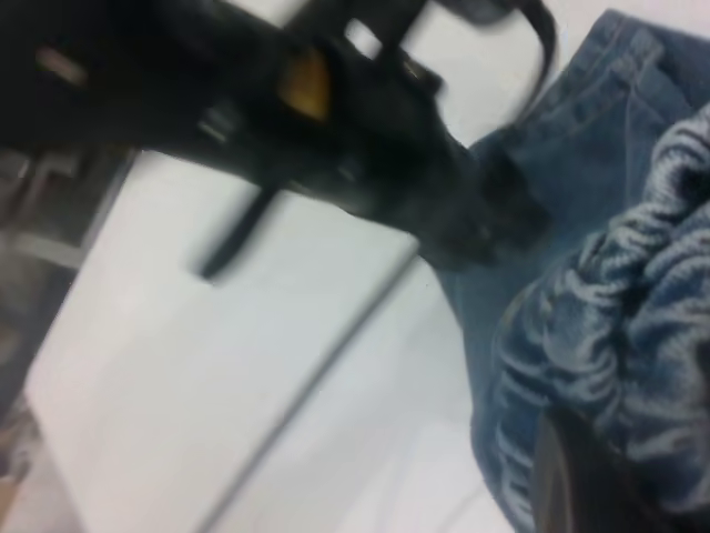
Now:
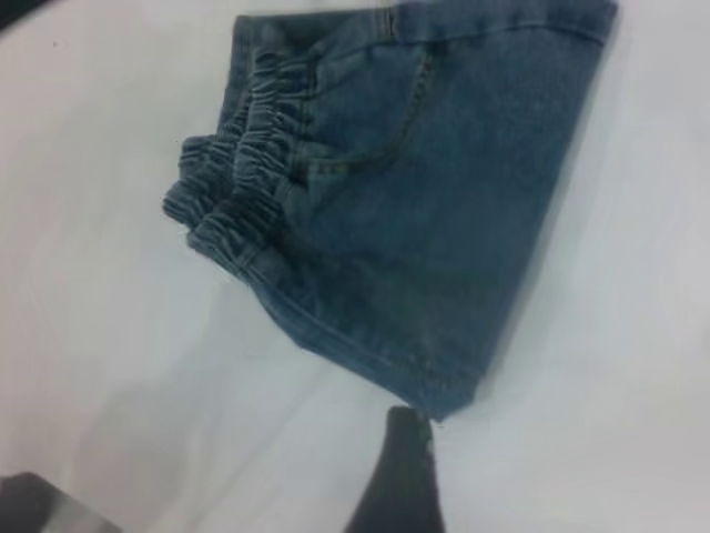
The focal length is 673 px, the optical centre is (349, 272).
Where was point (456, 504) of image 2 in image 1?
out of view
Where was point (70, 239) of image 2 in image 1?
[299, 357]
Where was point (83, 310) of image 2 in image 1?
[285, 453]
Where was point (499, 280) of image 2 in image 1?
out of view
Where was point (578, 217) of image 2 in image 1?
out of view
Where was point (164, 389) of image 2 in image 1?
out of view
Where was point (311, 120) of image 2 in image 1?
out of view
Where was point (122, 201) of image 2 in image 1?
[380, 338]
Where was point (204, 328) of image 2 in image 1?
out of view
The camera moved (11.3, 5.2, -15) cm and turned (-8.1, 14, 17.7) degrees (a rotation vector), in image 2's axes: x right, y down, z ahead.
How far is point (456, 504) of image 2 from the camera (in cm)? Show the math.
In image 1: out of view, so can't triangulate
Estimated depth ≈ 42.6 cm
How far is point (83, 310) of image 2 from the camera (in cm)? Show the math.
In image 1: (285, 453)
Lens distortion: small
Without the rotation = (285, 453) rotated by (8.1, -14, -17.7) degrees = (165, 397)
Disparity in y = 397 − 310 = 87 px
Pixels from centre = 397 − 272 = 125 px
Depth = (focal length × move down − pixels from centre × move ahead) / disparity = (673 × 5.2 − 125 × (-15)) / 87 = (3499.6 − (-1875)) / 87 = 5374.6 / 87 = 61.8 cm
